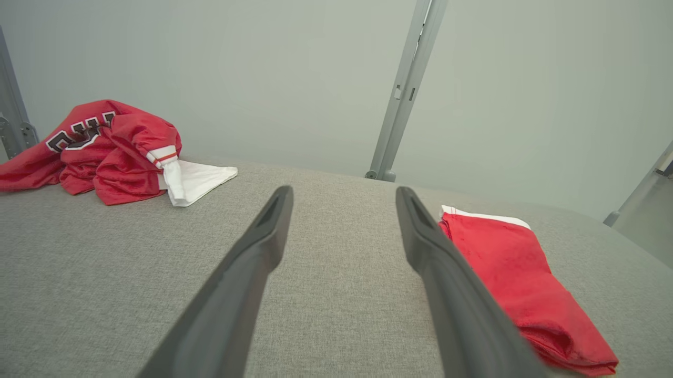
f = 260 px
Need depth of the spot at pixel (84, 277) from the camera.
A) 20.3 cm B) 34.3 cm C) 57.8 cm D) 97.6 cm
A)
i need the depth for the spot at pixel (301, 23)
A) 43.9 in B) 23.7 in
B)
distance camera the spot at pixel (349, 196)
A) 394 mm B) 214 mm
A)
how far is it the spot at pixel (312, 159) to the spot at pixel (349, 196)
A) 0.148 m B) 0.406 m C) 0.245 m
B)
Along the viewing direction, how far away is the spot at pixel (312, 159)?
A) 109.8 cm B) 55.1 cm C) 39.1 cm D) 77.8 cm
D)
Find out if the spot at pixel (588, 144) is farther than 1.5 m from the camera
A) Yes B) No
B)
